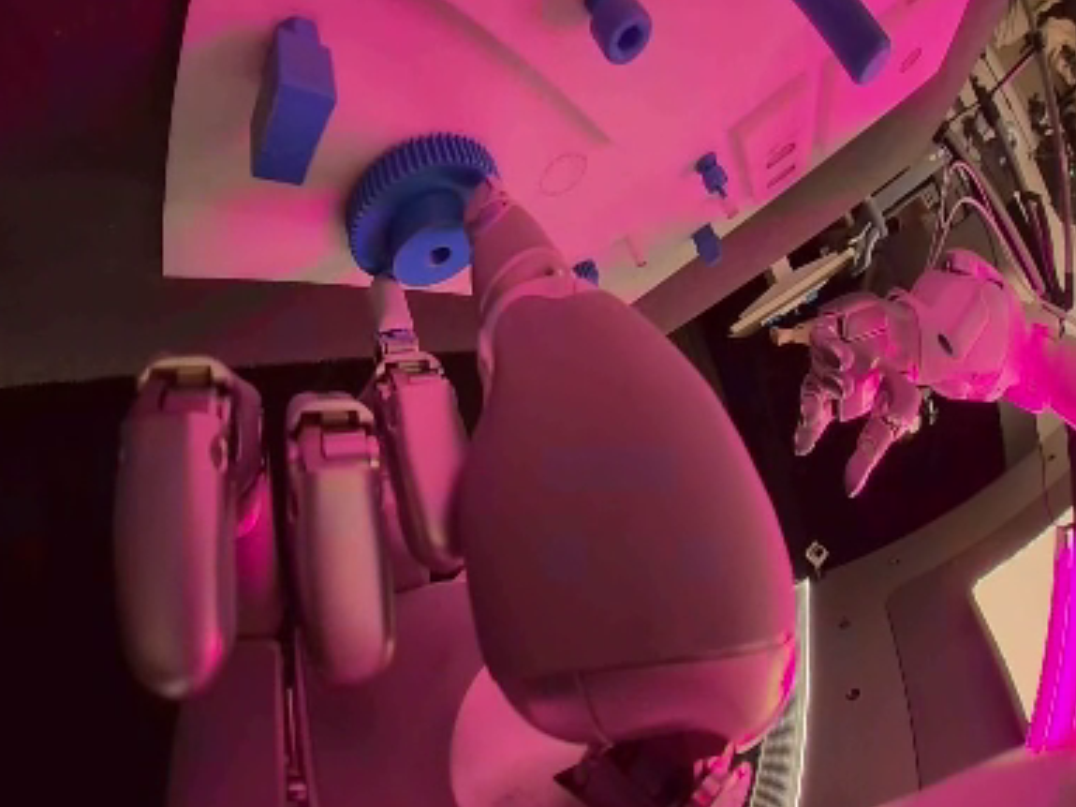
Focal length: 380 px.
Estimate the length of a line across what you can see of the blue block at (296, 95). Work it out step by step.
True span ≈ 3.0 cm
Edges: (276, 181), (314, 25)
Span in the image = √((314 − 276)² + (181 − 25)²) = 161 px
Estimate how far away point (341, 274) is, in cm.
15.9
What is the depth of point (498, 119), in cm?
11.8
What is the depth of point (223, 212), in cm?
10.2
